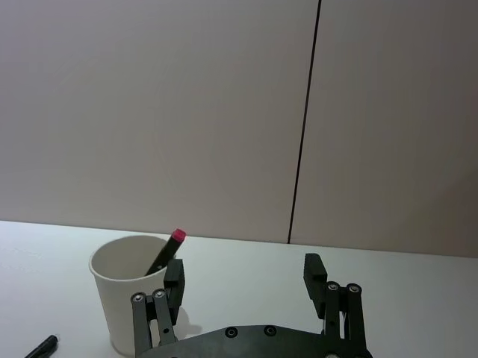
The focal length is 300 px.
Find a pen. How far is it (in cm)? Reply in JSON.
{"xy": [173, 246], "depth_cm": 30.0}
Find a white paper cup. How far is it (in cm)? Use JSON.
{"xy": [120, 264], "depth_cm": 35.1}
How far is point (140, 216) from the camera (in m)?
0.566
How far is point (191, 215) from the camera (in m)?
0.557
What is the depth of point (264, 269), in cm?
48.3
